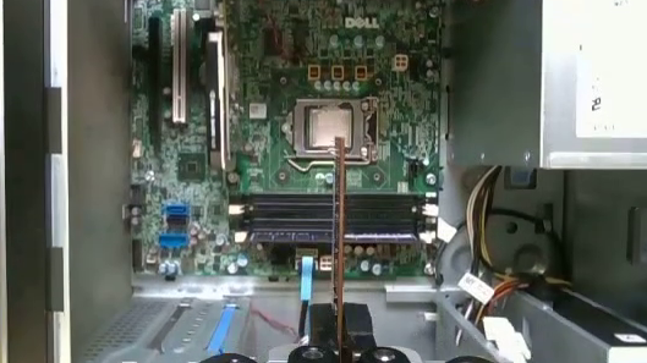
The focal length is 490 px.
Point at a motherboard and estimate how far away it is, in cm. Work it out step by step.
Location: (253, 72)
Edges: (131, 118), (438, 122)
Apparent span = √((438 - 131)² + (122 - 118)²) = 307 px
Actual span ≈ 24.4 cm
Depth = focal length · actual span / apparent span = 490 · 24.4 / 307 = 38.9 cm
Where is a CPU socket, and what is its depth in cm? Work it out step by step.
Location: (318, 121)
Edges: (285, 129), (376, 129)
Apparent span = 376 - 285 = 91 px
Actual span ≈ 7.1 cm
Depth = focal length · actual span / apparent span = 490 · 7.1 / 91 = 38.2 cm
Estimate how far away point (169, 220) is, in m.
0.378
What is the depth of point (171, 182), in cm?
38.4
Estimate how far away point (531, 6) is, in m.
0.252
